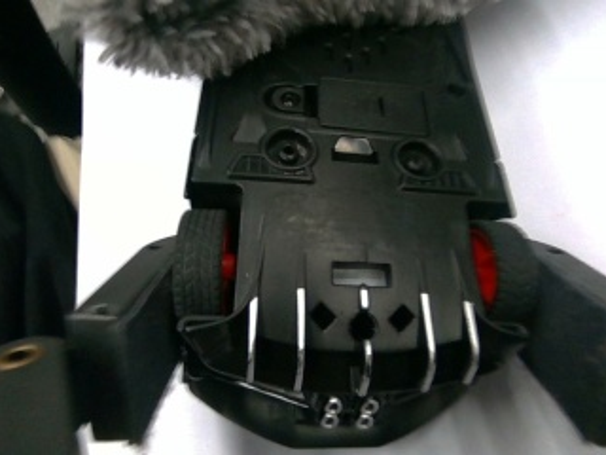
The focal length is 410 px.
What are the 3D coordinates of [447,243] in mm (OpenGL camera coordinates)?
(25, -3, -72)

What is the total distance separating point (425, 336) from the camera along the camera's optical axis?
0.064 m

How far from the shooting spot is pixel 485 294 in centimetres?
7.4

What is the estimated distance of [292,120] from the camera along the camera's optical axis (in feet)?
0.261

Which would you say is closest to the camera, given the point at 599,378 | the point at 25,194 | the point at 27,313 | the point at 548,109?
the point at 599,378

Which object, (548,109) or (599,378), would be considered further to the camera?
(548,109)

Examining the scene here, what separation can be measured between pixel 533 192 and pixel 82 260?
0.135 metres

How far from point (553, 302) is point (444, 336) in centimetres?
2.2

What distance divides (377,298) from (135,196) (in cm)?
10.0

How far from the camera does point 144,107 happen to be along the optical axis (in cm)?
15.1

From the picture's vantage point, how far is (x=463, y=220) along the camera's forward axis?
0.243 feet

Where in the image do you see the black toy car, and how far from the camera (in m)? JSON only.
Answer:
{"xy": [351, 190], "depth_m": 0.074}

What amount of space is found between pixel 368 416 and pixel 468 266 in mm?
31

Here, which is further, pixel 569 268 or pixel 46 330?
pixel 46 330

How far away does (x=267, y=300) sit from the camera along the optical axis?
0.064m

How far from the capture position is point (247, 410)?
0.237ft

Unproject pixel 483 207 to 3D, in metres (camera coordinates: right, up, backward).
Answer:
(0.034, 0.004, -0.077)

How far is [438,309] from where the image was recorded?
0.066 meters
